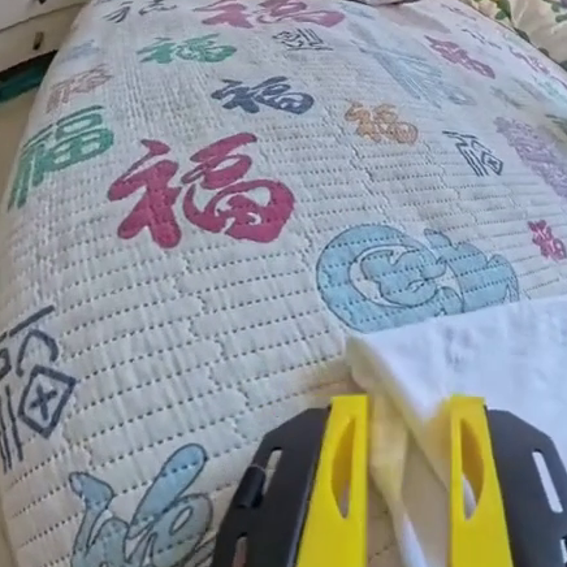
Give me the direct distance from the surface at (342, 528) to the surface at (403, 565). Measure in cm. 9.7 cm
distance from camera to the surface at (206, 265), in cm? 21.7 cm
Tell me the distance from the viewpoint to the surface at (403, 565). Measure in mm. 121 mm
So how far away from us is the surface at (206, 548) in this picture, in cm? 12.4 cm
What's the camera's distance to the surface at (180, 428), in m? 0.158 m
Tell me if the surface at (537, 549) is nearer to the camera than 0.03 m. No
